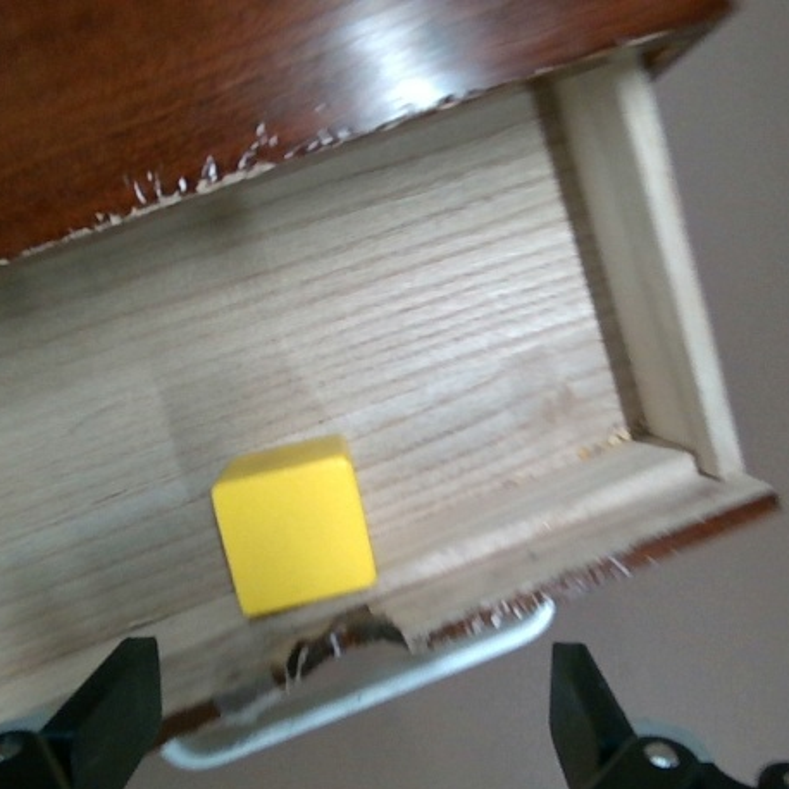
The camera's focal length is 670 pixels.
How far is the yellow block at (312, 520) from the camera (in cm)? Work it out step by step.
Physical size ≈ 4.8 cm
Opposite edges: (224, 542), (361, 508)
Size in pixels = √((361 − 224)² + (542 − 508)²) = 141 px
Distance from the camera = focal length × physical size / size in pixels = 670 × 4.8 / 141 = 22.8 cm
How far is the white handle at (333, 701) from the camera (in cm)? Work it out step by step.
Physical size ≈ 15.8 cm
Opposite edges: (170, 762), (550, 622)
Size in pixels = √((550 − 170)² + (762 − 622)²) = 405 px
Distance from the camera = focal length × physical size / size in pixels = 670 × 15.8 / 405 = 26.1 cm
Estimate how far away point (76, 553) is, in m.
0.270
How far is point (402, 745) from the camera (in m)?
0.420
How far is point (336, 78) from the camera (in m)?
0.177
